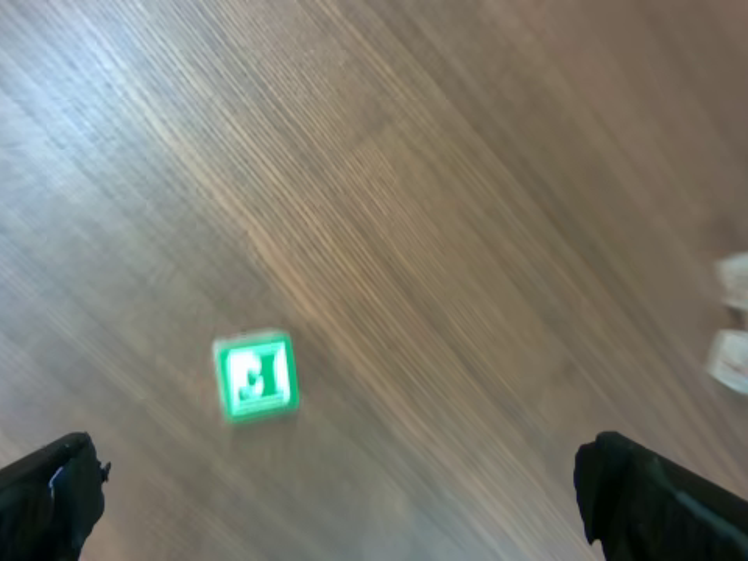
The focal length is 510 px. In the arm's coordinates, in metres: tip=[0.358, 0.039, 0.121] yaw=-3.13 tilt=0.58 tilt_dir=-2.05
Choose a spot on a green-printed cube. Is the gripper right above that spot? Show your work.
Green-printed cube: pixel (254, 357)
Spot straight below the gripper: (262, 378)
Error right in the image: about -0.003 m
Error up in the image: about 0.008 m
Image right, in the arm's axes = (cos(yaw), sin(yaw)) = (cos(-3.13), sin(-3.13)) = (-1.000, -0.012)
Image up, in the arm's axes = (-sin(yaw), cos(yaw)) = (0.012, -1.000)
Move = error right * image right + error up * image up = -0.003 * (-1.000, -0.012) + 0.008 * (0.012, -1.000) = (0.003, -0.008) m
Goal = tip + move = (0.358, 0.039) + (0.003, -0.008) = (0.361, 0.031) m
Length of the move = sqrt(0.003^2 + (-0.008)^2) = 0.009 m
Lined up (within 0.02 m)? 0.009 < 0.02, so yes
